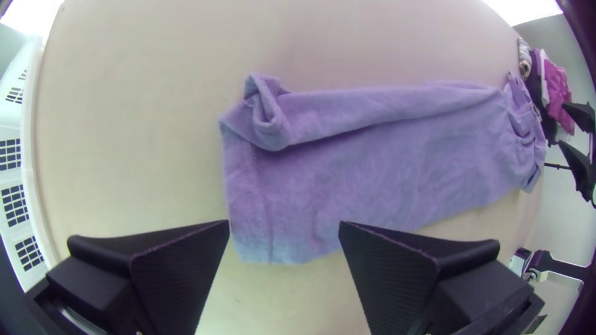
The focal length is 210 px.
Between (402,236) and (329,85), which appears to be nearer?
(402,236)

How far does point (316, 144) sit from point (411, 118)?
0.310ft

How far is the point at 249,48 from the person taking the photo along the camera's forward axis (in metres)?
0.16

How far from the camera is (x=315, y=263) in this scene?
18.6cm

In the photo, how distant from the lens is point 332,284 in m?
0.19

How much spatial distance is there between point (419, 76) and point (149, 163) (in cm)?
27.8

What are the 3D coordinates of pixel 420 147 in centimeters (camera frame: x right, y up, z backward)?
(13.1, 2.2, -17.3)

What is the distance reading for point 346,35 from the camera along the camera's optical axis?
0.17 meters

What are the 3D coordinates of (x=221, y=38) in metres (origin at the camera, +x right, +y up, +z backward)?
(-0.053, 0.115, -0.154)

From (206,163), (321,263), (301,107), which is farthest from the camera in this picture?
(321,263)

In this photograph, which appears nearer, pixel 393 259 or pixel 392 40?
pixel 393 259

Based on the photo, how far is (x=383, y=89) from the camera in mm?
156

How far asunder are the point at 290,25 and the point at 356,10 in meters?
0.08

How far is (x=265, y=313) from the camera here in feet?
0.62

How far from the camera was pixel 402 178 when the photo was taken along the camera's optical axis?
173 millimetres

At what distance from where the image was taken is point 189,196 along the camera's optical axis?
166mm

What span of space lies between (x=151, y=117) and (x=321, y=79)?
0.15 meters

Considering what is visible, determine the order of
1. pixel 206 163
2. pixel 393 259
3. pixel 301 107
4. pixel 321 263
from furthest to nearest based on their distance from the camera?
pixel 321 263
pixel 206 163
pixel 301 107
pixel 393 259

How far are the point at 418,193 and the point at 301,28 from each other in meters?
0.19

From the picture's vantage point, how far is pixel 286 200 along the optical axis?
0.478 ft

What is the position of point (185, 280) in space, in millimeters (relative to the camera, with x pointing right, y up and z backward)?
(-37, -41, -68)

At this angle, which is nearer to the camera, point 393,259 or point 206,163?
point 393,259

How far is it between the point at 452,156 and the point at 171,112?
28.3 cm
